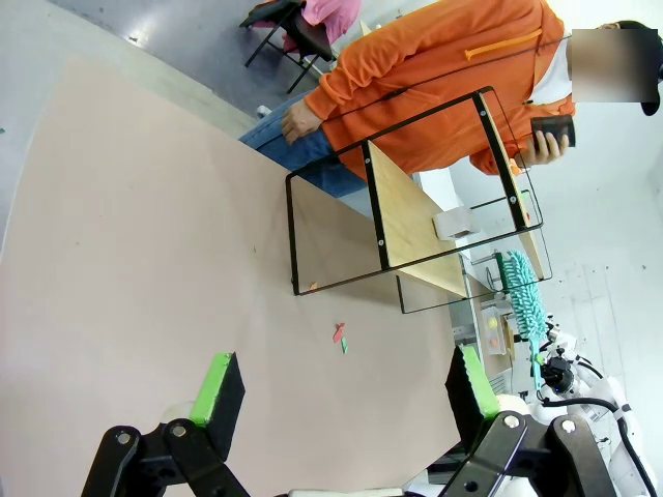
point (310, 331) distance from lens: 0.571 m.
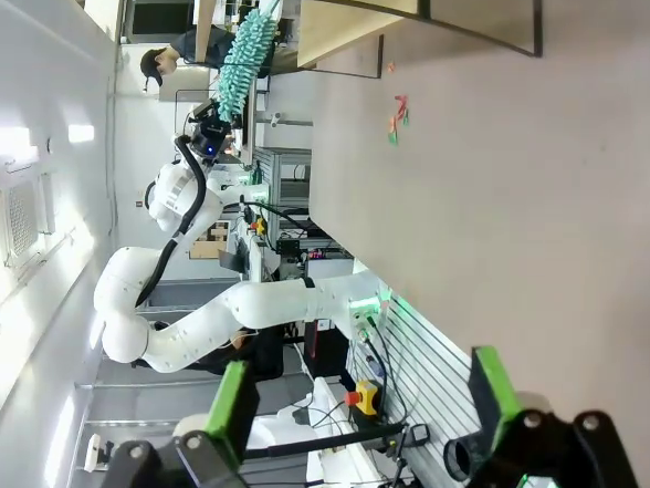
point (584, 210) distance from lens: 0.326 m.
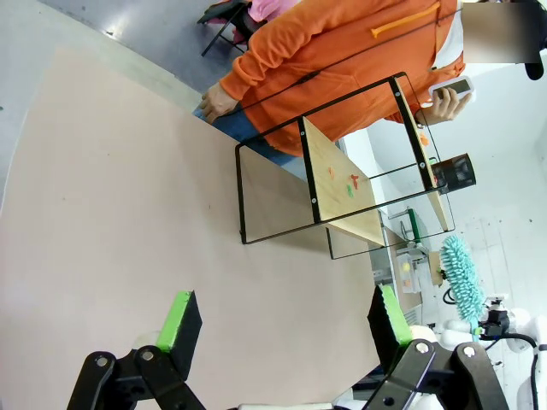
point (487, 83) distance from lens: 2.230 m.
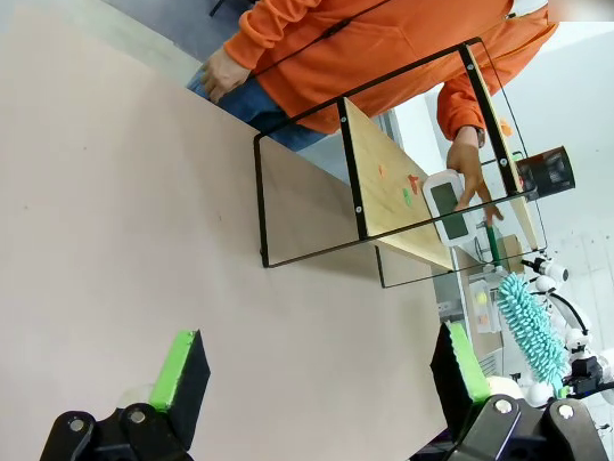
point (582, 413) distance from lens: 0.087 m.
